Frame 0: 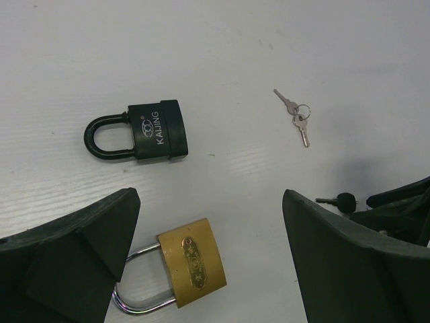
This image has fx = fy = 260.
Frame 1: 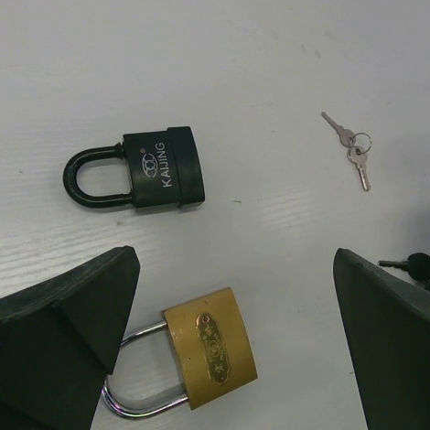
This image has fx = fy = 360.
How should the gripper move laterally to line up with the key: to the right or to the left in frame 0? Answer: right
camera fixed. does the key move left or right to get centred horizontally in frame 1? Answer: left
